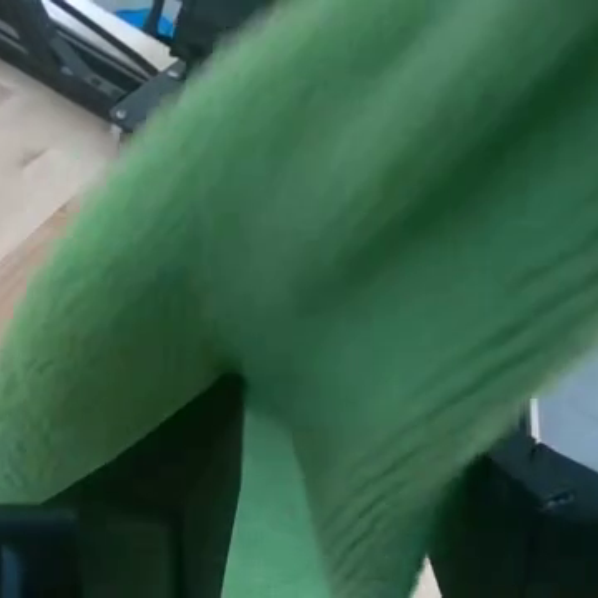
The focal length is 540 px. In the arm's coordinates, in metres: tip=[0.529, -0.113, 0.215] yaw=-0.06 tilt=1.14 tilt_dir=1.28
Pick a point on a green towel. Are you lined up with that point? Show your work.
Green towel: pixel (429, 176)
Spot straight below the gripper: (320, 393)
Gap right in the image ~ -0.011 m (measured parallel to the ground, though from here the point appears right of the landing spot)
Gap up in the image ~ 0.004 m
Image right, in the arm's axes = (cos(yaw), sin(yaw)) = (cos(-0.06), sin(-0.06)) = (0.998, -0.060)
Image up, in the arm's axes = (-sin(yaw), cos(yaw)) = (0.060, 0.998)
Move = gap right * image right + gap up * image up = -0.011 * (0.998, -0.060) + 0.004 * (0.060, 0.998) = (-0.011, 0.005) m
Goal = tip + move = (0.529, -0.113) + (-0.011, 0.005) = (0.518, -0.108) m
Length of the move = sqrt((-0.011)**2 + 0.005**2) = 0.012 m
Lined up (within 0.02 m)? 0.012 < 0.02, so yes
